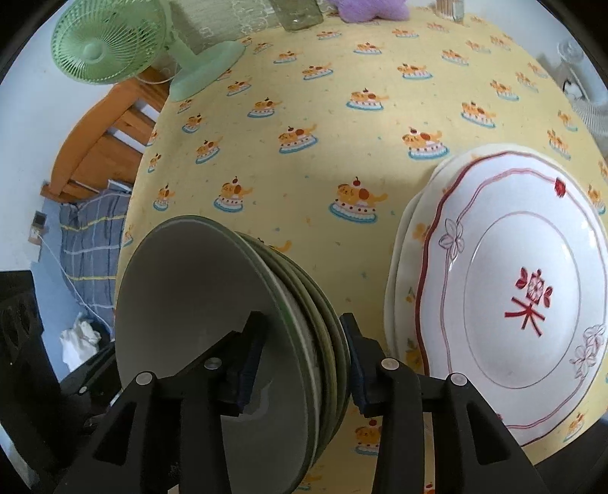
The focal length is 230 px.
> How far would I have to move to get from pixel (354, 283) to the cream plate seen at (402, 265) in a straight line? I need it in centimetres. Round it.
5 cm
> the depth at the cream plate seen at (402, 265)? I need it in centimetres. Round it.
11 cm
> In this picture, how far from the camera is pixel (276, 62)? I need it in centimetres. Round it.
24 cm
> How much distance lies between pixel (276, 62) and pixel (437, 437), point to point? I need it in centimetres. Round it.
40 cm
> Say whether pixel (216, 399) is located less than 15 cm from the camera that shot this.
Yes
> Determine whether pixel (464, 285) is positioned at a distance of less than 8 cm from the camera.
No
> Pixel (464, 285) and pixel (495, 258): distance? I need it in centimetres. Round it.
3 cm
